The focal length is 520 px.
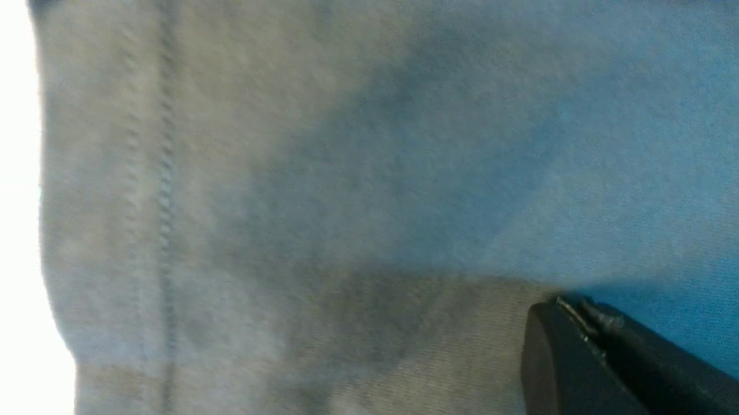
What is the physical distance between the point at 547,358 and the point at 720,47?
70mm

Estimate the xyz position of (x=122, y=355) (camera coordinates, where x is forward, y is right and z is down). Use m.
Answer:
(0.131, -0.062, 0.035)

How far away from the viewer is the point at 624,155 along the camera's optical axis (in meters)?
0.110

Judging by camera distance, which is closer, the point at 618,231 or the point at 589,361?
the point at 589,361

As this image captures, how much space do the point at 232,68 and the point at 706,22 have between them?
0.307ft

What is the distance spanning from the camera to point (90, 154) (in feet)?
0.374

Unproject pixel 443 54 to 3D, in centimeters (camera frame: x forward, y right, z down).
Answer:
(10.4, 1.4, -3.2)

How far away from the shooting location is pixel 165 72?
0.107 meters

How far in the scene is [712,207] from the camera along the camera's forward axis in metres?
0.112

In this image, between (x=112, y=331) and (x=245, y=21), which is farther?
(x=112, y=331)

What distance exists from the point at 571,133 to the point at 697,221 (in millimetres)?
34

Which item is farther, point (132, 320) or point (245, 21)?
point (132, 320)

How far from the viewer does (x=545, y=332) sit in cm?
10.3

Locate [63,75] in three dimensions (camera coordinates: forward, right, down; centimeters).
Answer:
(10.8, -6.3, -2.9)

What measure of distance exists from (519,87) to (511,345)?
6.0 centimetres

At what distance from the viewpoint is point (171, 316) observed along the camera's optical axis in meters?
0.126

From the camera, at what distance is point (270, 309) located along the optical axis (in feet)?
0.410

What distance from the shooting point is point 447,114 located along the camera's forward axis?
0.108 metres

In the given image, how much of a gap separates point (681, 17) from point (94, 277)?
0.137 meters

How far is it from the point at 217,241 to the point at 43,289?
0.150 ft

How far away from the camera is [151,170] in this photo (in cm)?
11.4
